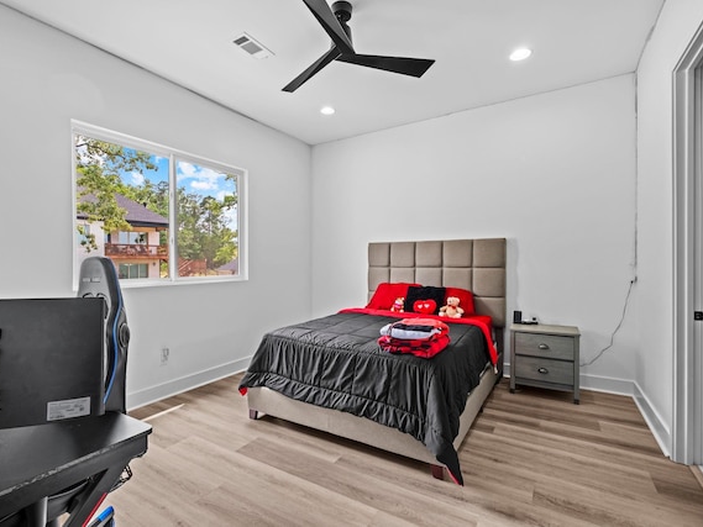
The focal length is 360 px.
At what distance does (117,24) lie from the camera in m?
2.39

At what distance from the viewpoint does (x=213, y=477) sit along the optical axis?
6.57 feet

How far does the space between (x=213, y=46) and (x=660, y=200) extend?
10.8 feet

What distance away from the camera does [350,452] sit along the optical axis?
2260 mm

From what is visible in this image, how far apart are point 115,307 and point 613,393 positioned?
12.4 ft

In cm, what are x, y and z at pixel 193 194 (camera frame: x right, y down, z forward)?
(-156, -68, 352)

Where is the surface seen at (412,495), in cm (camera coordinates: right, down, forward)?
(31, 119, 185)

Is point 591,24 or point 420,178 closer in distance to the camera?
point 591,24

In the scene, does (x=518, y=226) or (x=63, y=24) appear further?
(x=518, y=226)

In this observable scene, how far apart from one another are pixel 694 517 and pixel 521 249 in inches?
90.3

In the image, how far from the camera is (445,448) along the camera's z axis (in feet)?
6.15

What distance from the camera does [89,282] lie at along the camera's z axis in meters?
1.40

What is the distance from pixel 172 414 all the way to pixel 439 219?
10.3 ft

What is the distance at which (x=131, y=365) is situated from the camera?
2.87 m

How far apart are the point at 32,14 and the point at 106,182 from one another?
3.65 ft

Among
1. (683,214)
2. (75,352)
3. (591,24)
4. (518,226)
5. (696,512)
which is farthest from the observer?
(518,226)

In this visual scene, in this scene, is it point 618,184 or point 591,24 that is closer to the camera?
point 591,24

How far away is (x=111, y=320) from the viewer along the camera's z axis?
1.28 m

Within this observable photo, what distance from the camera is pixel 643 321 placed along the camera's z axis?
286 centimetres

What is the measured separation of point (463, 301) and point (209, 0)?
3086 mm

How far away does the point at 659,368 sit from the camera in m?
2.43

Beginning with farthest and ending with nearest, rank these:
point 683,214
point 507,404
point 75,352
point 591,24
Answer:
point 507,404
point 591,24
point 683,214
point 75,352

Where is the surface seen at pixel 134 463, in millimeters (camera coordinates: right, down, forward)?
(-1293, 1189, 2120)
